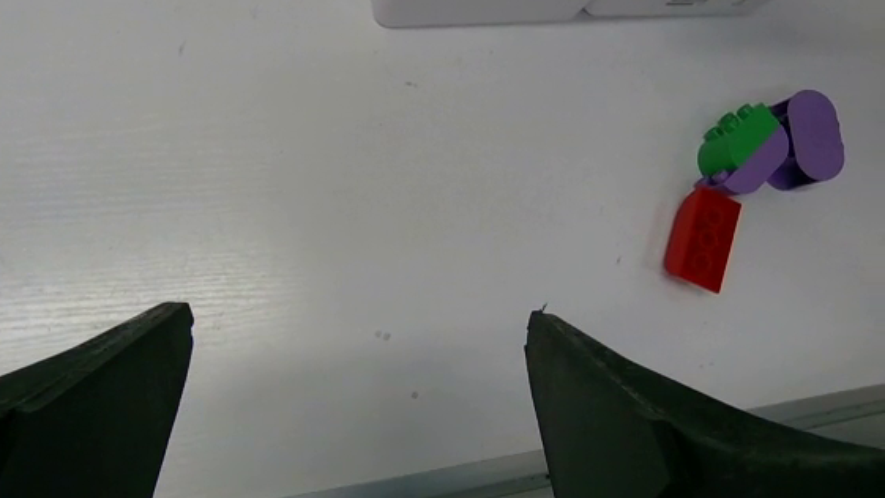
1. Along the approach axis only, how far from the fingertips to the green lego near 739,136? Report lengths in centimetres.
23.4 cm or so.
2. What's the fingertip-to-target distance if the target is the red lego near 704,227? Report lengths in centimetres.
Distance is 33.2 cm.
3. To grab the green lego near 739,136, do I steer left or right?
Right, I think.
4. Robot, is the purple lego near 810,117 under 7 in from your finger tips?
No
